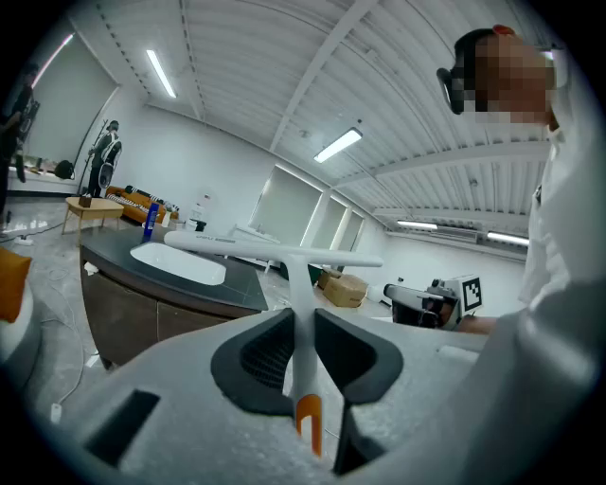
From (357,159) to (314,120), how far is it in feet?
3.79

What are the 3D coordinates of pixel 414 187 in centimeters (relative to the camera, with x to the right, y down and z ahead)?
(237.4, -113.1, 251.8)

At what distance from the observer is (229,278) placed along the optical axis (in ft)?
2.15

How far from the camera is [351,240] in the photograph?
16.301ft

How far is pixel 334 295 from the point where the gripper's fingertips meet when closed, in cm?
329.4

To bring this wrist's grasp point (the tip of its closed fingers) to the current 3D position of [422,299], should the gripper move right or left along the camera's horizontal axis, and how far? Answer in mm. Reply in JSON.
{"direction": "right", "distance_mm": 186}

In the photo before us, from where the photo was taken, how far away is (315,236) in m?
4.38

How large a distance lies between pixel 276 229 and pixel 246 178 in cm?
152.2

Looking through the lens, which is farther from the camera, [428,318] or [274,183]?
[274,183]

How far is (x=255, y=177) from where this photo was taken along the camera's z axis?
334.5 cm

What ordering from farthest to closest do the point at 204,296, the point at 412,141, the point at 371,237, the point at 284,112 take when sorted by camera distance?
1. the point at 371,237
2. the point at 284,112
3. the point at 412,141
4. the point at 204,296

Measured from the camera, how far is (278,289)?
8.810 feet

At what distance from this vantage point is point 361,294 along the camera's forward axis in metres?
3.15

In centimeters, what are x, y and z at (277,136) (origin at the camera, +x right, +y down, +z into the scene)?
(-52.7, -213.1, 256.7)

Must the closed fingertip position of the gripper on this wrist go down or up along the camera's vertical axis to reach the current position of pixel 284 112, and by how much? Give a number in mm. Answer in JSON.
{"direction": "up", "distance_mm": 2038}

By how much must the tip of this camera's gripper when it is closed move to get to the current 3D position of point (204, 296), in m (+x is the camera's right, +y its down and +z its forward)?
(-0.361, 0.147, 0.320)

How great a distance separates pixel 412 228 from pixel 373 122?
14.545 ft

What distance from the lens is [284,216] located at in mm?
3862

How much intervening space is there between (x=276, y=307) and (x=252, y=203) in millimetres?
2565

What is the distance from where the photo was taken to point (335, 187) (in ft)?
12.69

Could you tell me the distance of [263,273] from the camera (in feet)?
10.37

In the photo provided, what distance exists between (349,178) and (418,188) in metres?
1.63

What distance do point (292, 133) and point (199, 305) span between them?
319.3 cm

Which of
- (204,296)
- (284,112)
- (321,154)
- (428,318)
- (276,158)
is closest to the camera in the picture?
(428,318)

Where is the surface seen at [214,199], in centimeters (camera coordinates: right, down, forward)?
(-212.3, -96.6, 303.6)

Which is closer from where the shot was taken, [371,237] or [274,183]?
[274,183]

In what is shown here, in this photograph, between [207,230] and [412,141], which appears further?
[207,230]
